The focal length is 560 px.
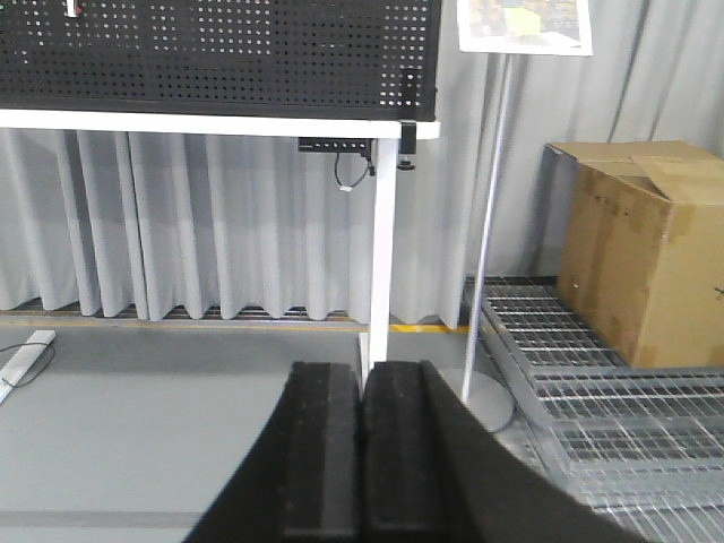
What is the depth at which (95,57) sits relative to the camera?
0.991 metres

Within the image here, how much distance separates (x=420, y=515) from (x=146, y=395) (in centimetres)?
170.2

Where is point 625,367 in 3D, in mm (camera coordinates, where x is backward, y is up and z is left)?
(-1458, -294, -683)

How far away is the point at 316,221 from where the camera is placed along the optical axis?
1872 millimetres

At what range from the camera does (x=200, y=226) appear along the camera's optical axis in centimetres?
187.8

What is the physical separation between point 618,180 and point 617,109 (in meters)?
0.539

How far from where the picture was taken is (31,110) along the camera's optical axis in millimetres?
1019

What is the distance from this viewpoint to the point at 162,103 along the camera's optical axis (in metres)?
1.030

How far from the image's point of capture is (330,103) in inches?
41.15

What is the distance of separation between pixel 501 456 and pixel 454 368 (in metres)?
1.780

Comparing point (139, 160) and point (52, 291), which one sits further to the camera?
point (52, 291)

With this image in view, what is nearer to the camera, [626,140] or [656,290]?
[656,290]

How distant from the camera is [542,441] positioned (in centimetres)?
137.2

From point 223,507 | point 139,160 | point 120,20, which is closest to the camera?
point 223,507

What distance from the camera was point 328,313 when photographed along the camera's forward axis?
2050 mm

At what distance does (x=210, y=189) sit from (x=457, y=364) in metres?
0.974

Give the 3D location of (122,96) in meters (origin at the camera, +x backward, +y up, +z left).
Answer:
(-1.021, 0.281, 0.425)

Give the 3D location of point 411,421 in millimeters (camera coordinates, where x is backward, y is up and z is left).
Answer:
(-96, -29, -9)

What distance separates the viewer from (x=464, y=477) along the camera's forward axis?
0.075 meters

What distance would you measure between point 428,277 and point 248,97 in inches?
43.62

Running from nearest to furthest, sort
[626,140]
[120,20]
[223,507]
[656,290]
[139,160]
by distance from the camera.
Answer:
[223,507] → [120,20] → [656,290] → [139,160] → [626,140]

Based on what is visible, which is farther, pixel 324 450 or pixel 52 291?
pixel 52 291

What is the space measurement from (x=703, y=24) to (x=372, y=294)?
1.392 meters
